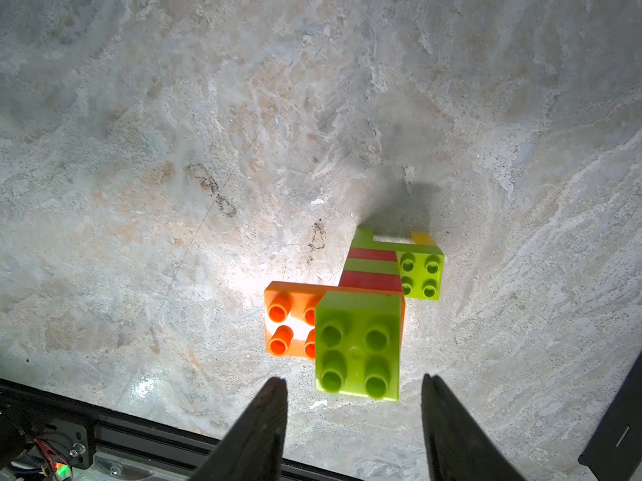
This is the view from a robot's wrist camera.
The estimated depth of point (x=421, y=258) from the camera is 0.178 metres.
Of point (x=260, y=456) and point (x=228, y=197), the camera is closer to point (x=260, y=456).
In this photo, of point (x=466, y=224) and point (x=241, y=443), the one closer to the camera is point (x=241, y=443).
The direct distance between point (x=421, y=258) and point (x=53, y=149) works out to 0.331 metres.
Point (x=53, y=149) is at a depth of 0.268 metres.
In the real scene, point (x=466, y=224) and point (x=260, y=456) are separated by 0.213 metres, point to point.
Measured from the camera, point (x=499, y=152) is 0.202 metres away.
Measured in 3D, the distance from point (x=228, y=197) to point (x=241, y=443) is 0.209 metres.
